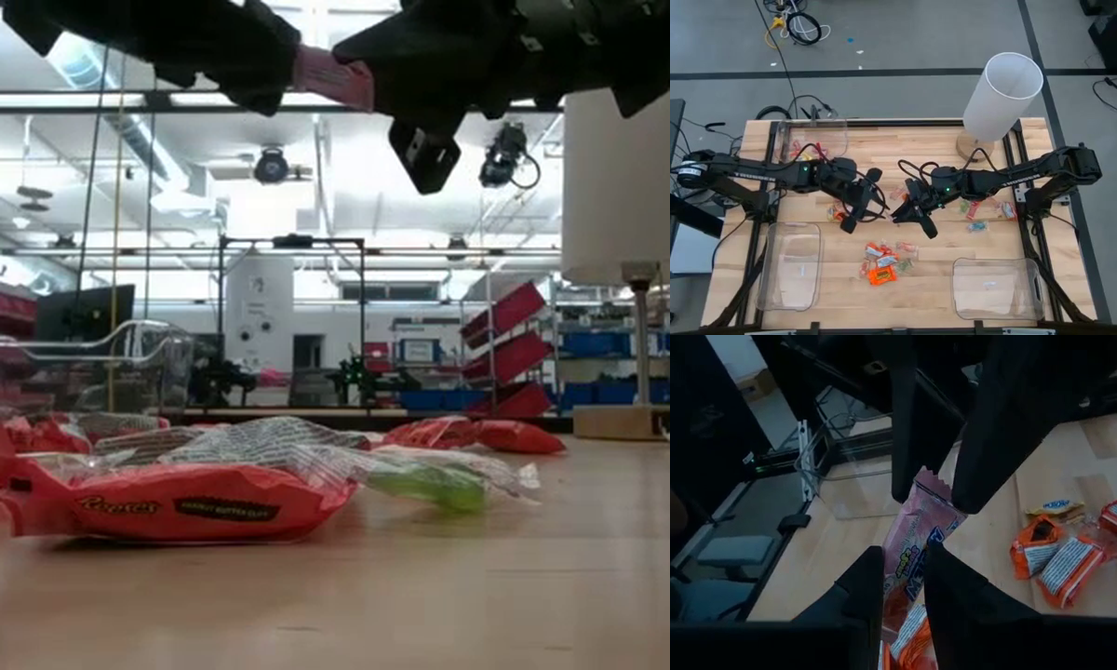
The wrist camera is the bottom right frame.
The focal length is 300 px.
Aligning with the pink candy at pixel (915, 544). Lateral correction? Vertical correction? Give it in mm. right: 7 millimeters and up: 3 millimeters
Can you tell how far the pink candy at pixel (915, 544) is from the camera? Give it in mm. around 110 millimeters
